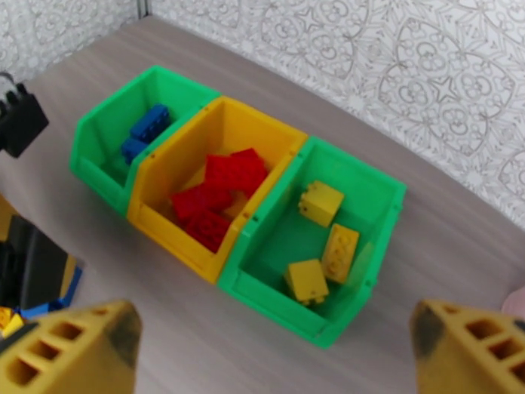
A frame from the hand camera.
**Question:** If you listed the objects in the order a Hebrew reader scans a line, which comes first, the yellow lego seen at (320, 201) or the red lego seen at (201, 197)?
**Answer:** the yellow lego

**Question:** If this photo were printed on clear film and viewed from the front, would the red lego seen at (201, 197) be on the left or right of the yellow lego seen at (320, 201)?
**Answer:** left

